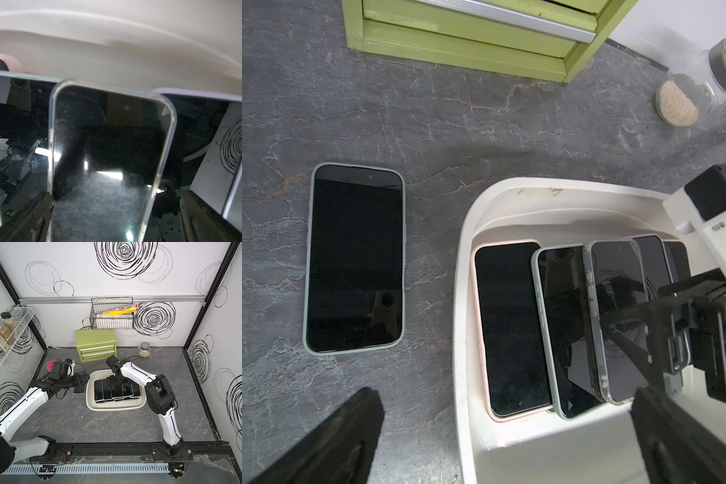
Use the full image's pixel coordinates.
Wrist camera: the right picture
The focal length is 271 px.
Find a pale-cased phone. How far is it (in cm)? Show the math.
Position in the image: (354, 255)
Edge pixels: (353, 352), (356, 165)
Apparent span = √((356 − 353)² + (352 − 165)²) = 187 px
Real span ≈ 15.1 cm
Depth = focal length × real span / apparent span = 271 × 15.1 / 187 = 21.9 cm
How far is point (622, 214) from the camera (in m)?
0.33
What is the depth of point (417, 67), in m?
0.29
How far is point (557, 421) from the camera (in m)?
0.29
